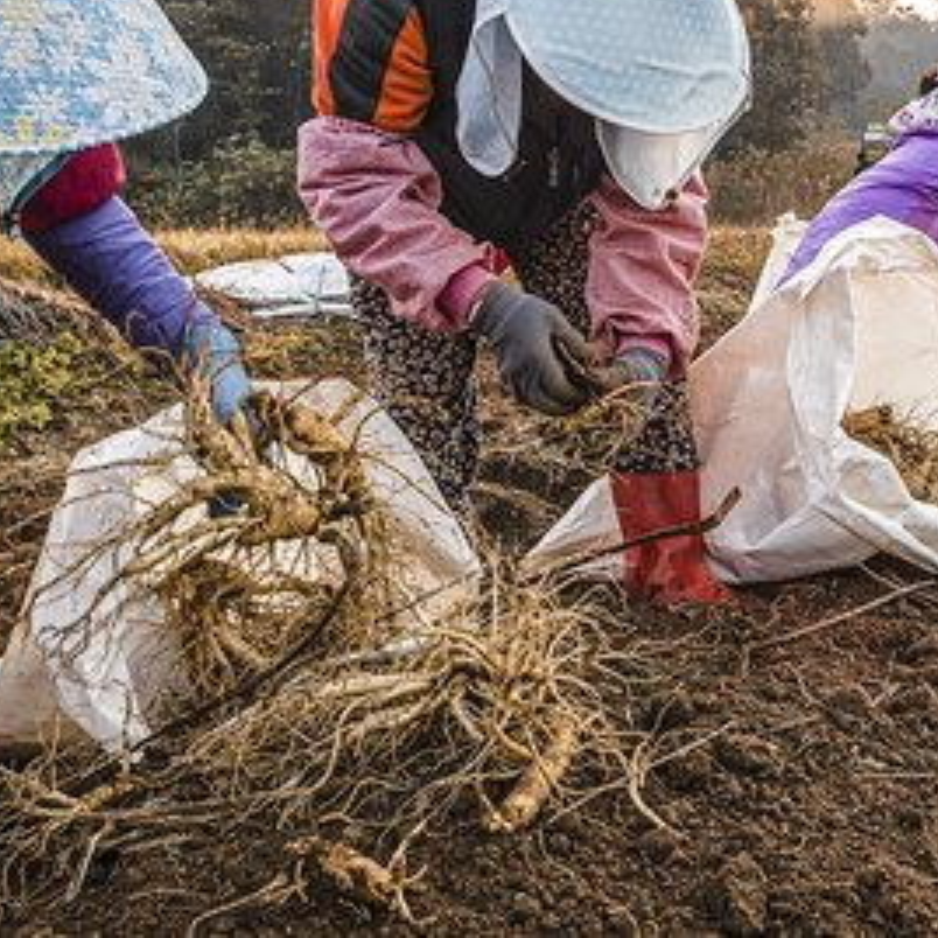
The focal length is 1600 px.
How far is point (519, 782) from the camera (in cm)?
150.1
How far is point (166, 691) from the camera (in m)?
1.693
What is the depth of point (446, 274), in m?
1.906
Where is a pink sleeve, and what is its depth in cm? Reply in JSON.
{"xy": [390, 218], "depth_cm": 192.2}
